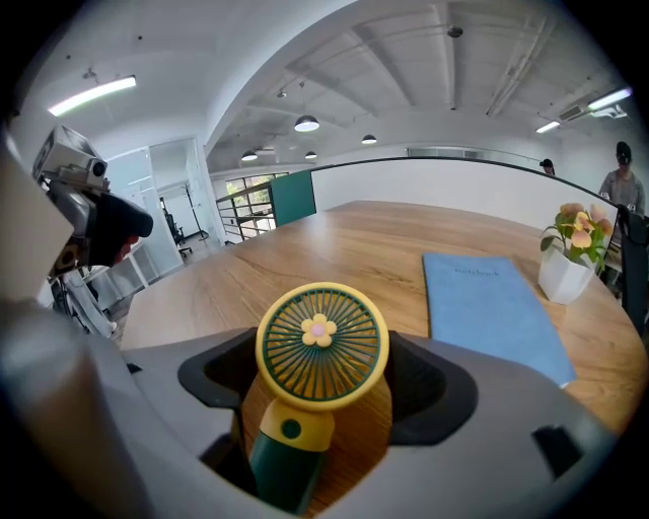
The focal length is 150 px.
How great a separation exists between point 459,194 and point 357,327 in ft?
2.60

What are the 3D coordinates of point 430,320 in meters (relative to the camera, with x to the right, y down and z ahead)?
(0.102, 0.063, 0.128)

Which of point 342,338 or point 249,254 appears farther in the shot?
point 249,254

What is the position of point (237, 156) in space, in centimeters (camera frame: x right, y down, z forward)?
(-321.0, -362.6, 450.6)

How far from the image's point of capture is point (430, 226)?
37.6cm

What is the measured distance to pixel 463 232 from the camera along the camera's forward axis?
322 millimetres

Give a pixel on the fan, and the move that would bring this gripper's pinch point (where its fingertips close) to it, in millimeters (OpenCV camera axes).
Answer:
(321,344), offset (4, 4, -15)

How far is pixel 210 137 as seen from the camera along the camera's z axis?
76.13 inches

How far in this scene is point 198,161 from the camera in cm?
219.1

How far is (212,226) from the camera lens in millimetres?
2970

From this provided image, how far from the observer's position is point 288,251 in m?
0.32

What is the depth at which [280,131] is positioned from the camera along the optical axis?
4489mm

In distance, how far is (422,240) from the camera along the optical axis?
0.30m

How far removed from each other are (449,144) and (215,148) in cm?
829.3

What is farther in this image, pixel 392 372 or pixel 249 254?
pixel 249 254

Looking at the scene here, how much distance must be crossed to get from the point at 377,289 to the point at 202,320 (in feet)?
0.76

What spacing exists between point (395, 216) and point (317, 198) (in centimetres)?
69.8

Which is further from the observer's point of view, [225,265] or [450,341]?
[225,265]
